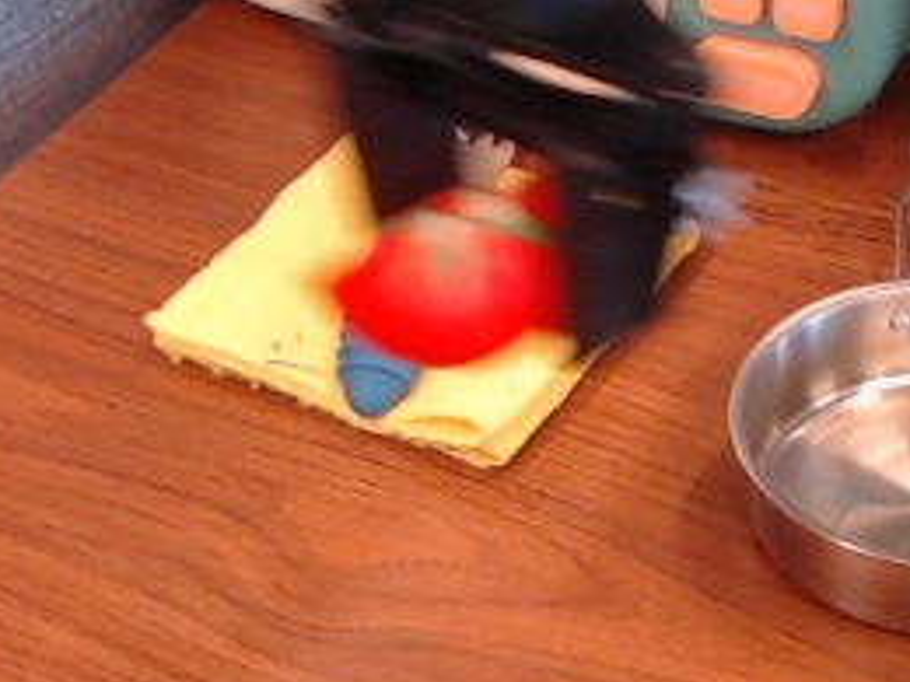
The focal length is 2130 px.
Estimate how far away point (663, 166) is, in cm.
37.1
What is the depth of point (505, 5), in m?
0.37
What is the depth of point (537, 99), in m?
0.39
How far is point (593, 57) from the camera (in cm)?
36.3
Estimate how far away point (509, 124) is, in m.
0.39
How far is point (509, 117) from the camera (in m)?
0.39
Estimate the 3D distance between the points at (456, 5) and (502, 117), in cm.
2.4
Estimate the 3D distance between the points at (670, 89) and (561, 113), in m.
0.04
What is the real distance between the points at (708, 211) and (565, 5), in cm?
4.4
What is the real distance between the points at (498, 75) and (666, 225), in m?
0.05
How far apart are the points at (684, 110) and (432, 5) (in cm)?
5.6
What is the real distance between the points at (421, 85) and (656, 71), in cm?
6.5
